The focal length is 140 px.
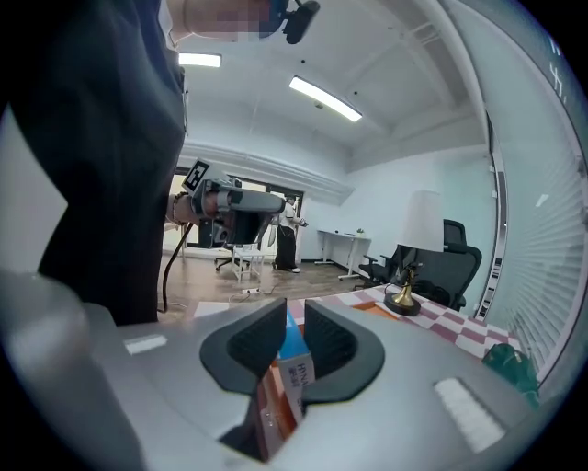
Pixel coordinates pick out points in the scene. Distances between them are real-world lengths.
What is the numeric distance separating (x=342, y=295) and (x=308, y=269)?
2477 mm

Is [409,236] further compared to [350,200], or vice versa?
[350,200]

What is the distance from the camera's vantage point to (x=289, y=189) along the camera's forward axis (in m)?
3.335

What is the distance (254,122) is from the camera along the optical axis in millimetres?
2405

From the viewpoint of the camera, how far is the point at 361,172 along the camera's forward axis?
2992mm

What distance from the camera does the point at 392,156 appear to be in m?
2.207

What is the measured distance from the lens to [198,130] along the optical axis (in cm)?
213.2

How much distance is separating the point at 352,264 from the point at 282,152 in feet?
9.371

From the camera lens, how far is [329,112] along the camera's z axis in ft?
7.511

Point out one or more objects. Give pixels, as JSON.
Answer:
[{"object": "bandage box", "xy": [291, 359]}]

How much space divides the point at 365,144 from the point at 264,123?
2444 millimetres

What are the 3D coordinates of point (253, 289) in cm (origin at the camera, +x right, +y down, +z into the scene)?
(-54.1, 72.1, 168.9)

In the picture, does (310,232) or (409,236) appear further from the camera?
(310,232)

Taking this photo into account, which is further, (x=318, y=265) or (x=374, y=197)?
(x=318, y=265)

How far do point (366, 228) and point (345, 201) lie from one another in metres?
1.045

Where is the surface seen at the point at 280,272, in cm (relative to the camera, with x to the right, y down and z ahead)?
(-25.8, 71.0, 246.2)

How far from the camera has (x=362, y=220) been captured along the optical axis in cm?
283.0

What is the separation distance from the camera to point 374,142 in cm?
262.1
